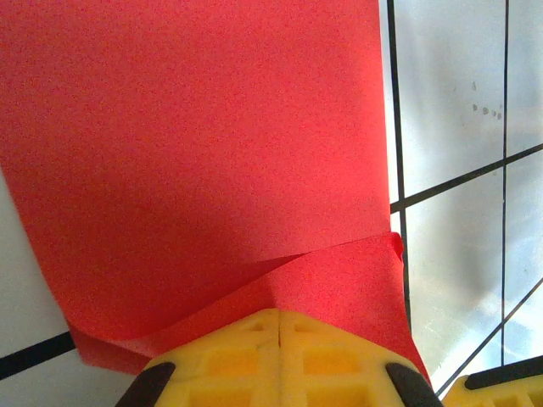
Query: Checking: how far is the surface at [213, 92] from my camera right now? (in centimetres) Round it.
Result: Approximately 8 centimetres.
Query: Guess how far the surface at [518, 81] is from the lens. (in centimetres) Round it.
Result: Approximately 19 centimetres.
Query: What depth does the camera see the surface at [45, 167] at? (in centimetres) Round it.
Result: Approximately 6 centimetres.
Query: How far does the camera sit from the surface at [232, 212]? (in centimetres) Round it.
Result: Approximately 8 centimetres.
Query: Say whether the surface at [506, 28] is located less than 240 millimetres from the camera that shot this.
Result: Yes.
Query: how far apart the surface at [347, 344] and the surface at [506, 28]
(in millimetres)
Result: Approximately 186 millimetres.
